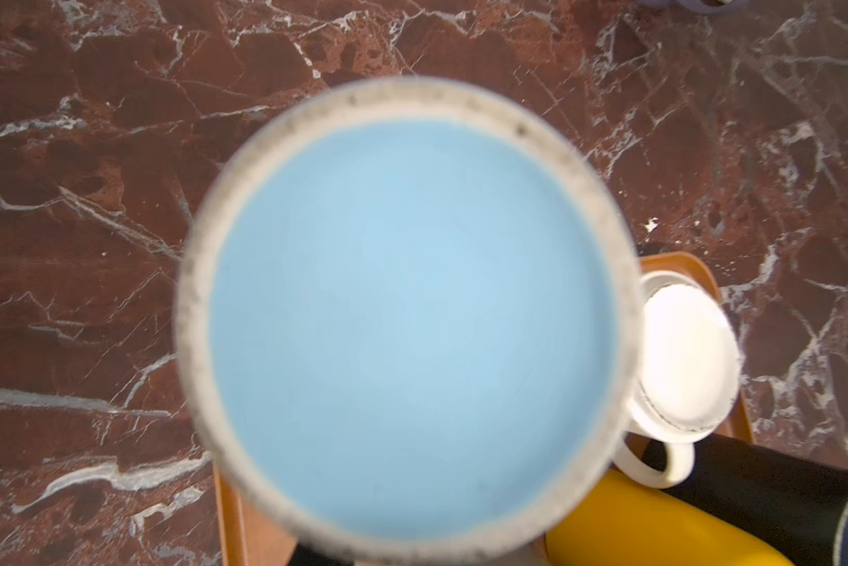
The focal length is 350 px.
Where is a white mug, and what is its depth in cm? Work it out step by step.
Position in the image: (690, 372)
Edges: (666, 487), (698, 284)
Span in pixels = √((698 − 666)² + (487 − 284)²) = 206 px
True span ≈ 10.5 cm
Distance from the camera = focal length × true span ÷ span in pixels = 350 × 10.5 ÷ 206 = 17.8 cm
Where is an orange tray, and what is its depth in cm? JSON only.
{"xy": [259, 545], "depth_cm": 19.5}
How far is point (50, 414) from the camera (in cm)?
18.4
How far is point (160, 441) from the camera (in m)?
0.19
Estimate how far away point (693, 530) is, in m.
0.17
